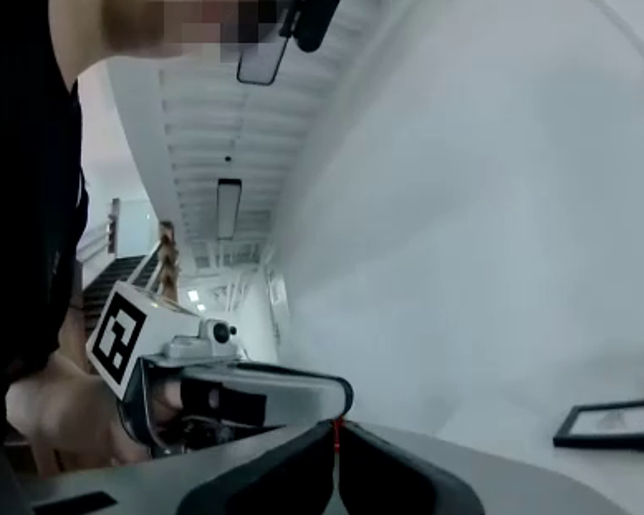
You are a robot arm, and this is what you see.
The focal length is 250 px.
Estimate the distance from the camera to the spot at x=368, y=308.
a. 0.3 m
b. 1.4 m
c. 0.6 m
b

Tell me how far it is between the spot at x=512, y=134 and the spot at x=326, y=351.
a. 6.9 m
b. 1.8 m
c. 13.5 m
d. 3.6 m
b

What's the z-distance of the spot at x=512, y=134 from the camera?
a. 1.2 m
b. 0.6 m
b

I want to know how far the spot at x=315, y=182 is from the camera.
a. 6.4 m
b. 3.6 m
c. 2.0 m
c

